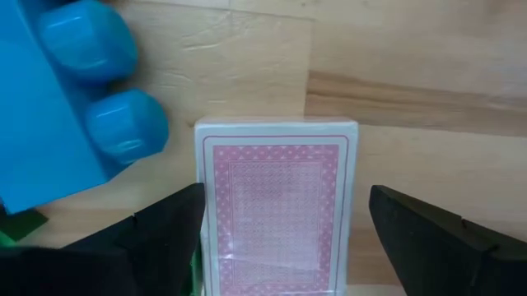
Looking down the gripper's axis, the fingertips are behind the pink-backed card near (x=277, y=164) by 0.6 centimeters.
